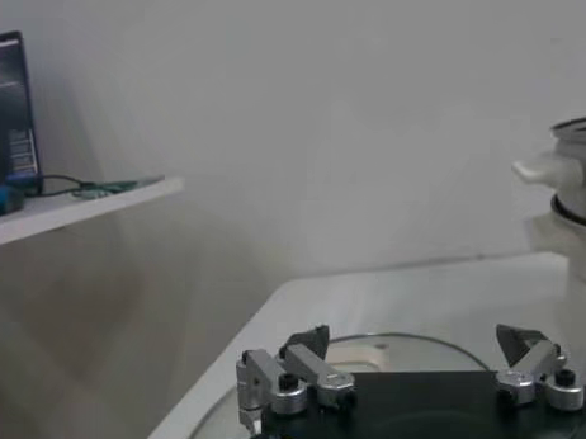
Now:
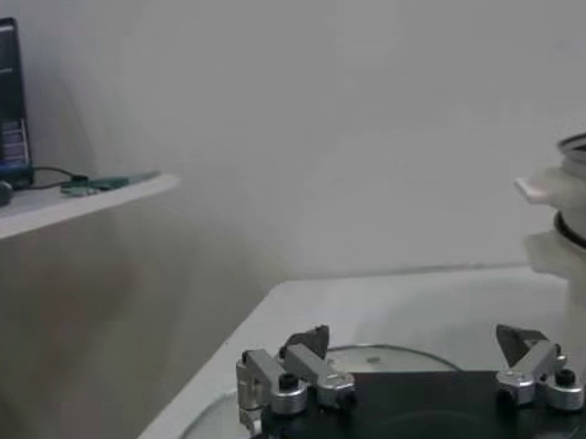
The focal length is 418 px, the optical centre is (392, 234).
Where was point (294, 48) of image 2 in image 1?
[293, 50]
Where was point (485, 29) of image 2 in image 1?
[477, 25]
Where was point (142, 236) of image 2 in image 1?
[148, 240]
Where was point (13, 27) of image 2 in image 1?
[18, 40]
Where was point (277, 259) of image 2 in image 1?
[281, 258]
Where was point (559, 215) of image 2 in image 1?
[556, 197]
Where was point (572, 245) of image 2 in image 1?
[568, 222]
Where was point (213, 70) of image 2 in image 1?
[214, 74]
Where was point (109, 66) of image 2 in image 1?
[112, 74]
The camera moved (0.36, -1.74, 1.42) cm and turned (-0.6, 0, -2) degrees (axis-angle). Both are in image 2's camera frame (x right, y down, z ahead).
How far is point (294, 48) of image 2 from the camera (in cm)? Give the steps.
Same point in image 1: (293, 50)
Lens distortion: small
Without the rotation = (293, 50) rotated by (0.6, 0, 2) degrees = (299, 41)
Shift in y = 41 − 48 = -7 px, too small to triangulate
Estimated depth ≈ 64.1 cm
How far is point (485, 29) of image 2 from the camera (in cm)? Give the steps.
Same point in image 1: (477, 25)
Lens distortion: small
Without the rotation = (477, 25) rotated by (0.6, 0, 2) degrees = (485, 23)
Shift in y = 23 − 29 = -6 px, too small to triangulate
Estimated depth ≈ 59.7 cm
